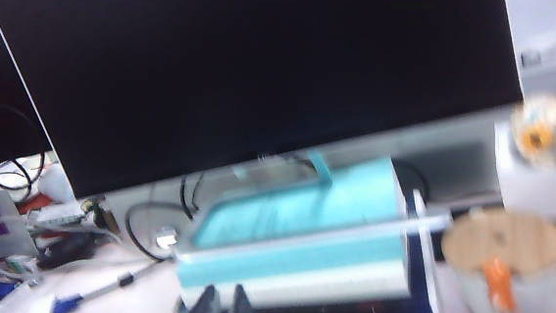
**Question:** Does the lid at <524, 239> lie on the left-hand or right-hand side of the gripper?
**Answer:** right

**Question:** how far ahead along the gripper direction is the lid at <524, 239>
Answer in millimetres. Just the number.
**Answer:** 239

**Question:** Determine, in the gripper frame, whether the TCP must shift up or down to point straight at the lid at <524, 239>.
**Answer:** down

